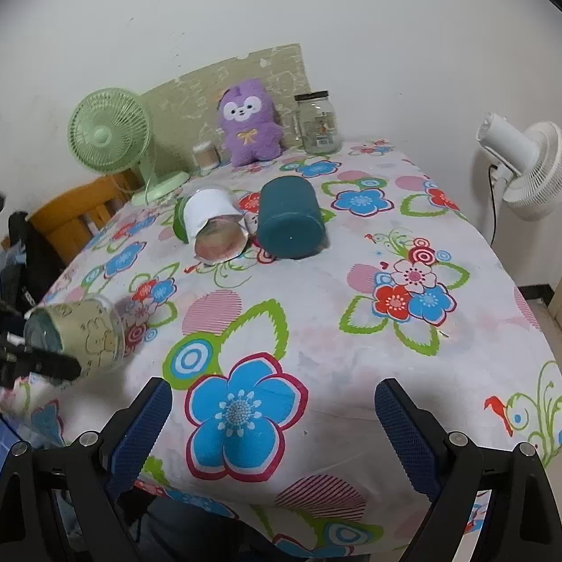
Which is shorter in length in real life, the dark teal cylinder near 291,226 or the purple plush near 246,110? the dark teal cylinder
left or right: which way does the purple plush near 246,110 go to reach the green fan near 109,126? left
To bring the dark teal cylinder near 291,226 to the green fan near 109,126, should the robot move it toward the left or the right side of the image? left
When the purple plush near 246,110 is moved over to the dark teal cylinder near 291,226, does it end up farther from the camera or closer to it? closer
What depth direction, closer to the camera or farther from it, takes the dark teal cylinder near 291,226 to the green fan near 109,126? farther
